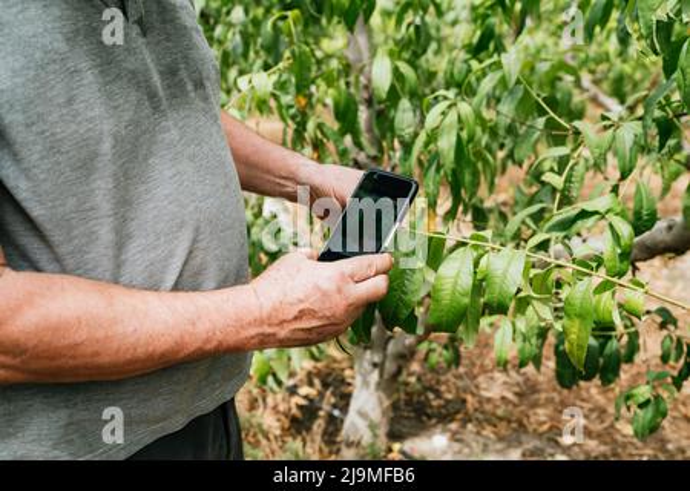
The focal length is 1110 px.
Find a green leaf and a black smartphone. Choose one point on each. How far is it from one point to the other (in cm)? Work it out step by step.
Green leaf: pixel (578, 321), depth ≈ 117.0 cm
Black smartphone: pixel (370, 215), depth ≈ 123.1 cm
Offset in the image plane ≈ 24.6 cm
Depth offset = 123.1 - 117.0 = 6.1 cm
Distance = √(offset in the image plane² + depth offset²) = √(24.6² + 6.1²) = 25.3 cm
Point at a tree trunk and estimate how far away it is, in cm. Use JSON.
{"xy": [374, 392], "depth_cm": 234.2}
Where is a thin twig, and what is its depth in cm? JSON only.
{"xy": [545, 105], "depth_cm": 166.1}
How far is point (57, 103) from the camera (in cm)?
109.8
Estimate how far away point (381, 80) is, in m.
1.681
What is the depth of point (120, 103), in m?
1.154
